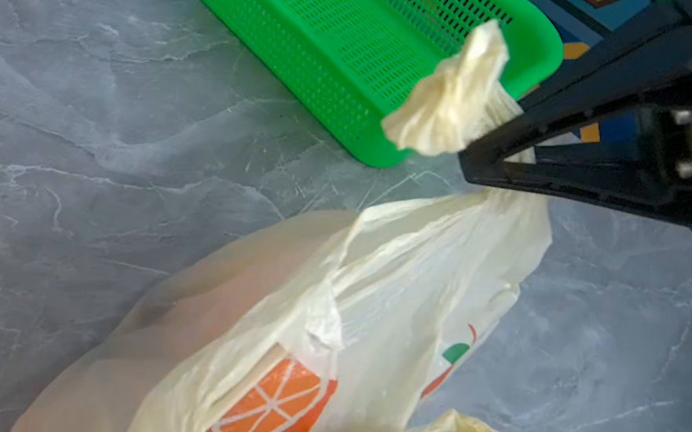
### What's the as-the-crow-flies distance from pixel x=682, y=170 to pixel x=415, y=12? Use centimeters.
50.9 cm.

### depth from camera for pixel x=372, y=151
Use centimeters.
53.2 cm.

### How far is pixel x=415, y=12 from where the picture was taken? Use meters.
0.684 m.

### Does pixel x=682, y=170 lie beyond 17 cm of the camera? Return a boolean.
True

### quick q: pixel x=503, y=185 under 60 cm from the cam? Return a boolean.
True

